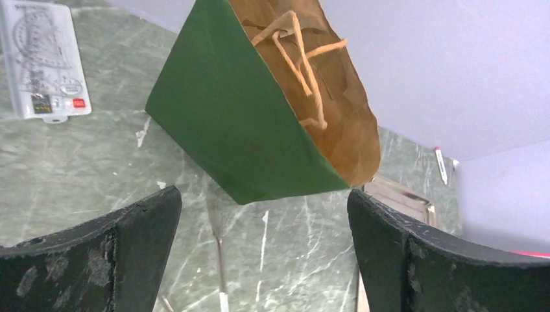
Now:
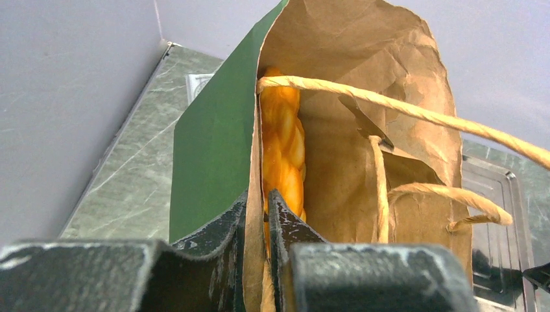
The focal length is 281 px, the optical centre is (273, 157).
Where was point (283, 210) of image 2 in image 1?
moved
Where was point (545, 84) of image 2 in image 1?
[428, 72]
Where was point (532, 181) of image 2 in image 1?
[404, 157]
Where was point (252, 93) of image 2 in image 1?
out of view
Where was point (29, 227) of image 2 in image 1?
out of view
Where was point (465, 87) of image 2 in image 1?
[364, 65]
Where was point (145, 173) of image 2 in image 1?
out of view
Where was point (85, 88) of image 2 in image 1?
out of view
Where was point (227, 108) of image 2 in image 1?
out of view
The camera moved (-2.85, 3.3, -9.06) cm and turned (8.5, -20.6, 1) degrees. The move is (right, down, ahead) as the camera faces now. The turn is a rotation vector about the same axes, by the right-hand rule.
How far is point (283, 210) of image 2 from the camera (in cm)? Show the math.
Match in image 1: it moved, so can't triangulate
Estimated depth ≈ 10.9 cm
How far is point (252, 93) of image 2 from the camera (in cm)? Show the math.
Match in image 1: out of view, so can't triangulate
Estimated depth ≈ 14.1 cm
